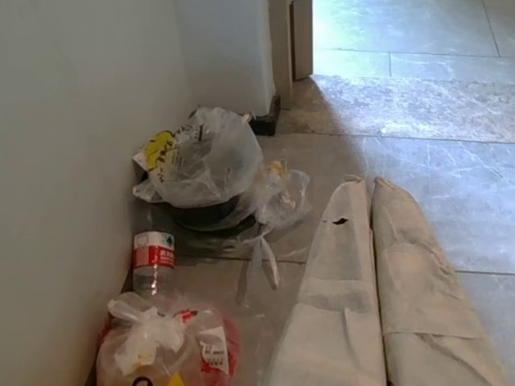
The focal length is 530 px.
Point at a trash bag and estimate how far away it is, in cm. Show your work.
Position in the image: (198, 159)
Opposite edges: (134, 158), (261, 158)
Size in pixels = 261 - 134 = 127 px
Physical size ~ 21.2 cm
Distance = focal length * physical size / size in pixels = 530 * 21.2 / 127 = 88.5 cm
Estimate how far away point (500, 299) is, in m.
0.907
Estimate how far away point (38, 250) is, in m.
0.616
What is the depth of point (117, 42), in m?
0.788
